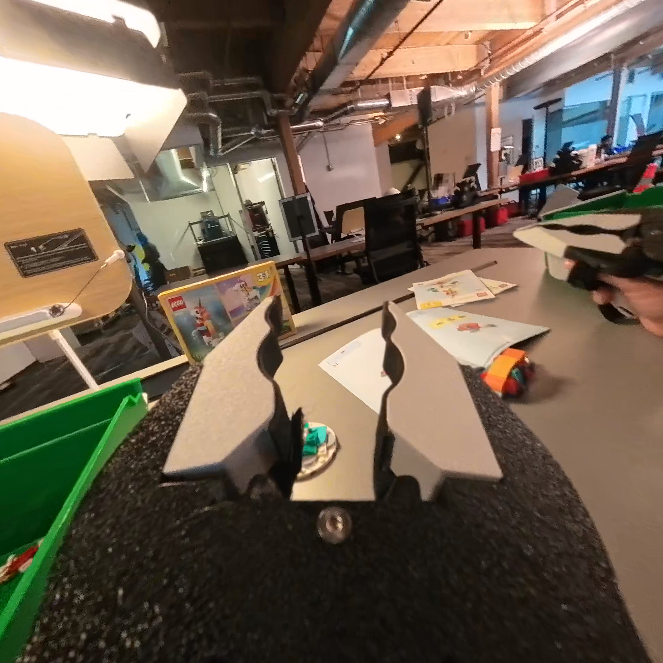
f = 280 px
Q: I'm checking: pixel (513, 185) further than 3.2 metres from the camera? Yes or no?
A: yes
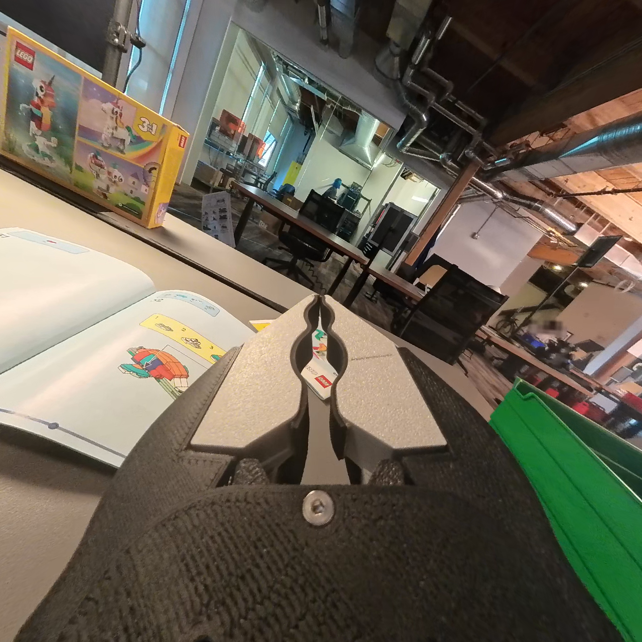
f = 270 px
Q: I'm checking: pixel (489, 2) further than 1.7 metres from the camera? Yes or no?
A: yes
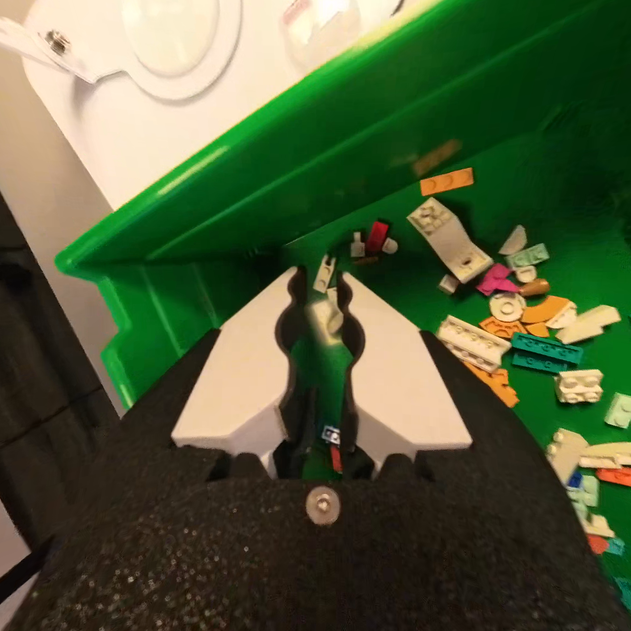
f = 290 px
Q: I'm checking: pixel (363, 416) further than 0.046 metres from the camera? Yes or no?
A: yes
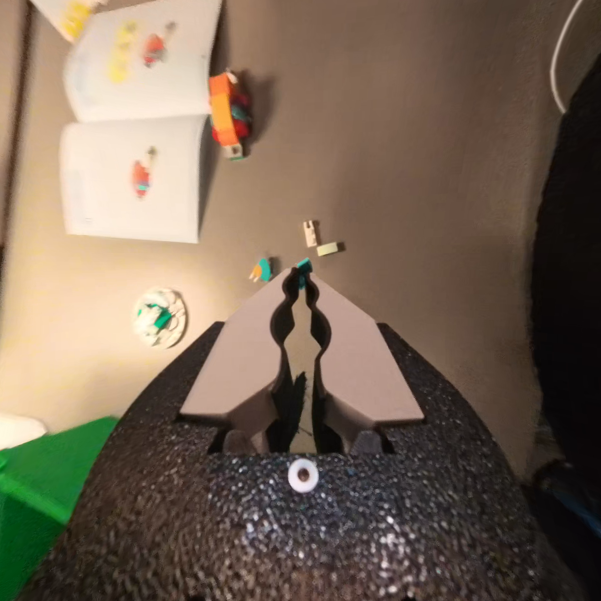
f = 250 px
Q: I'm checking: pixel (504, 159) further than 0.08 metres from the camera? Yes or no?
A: yes
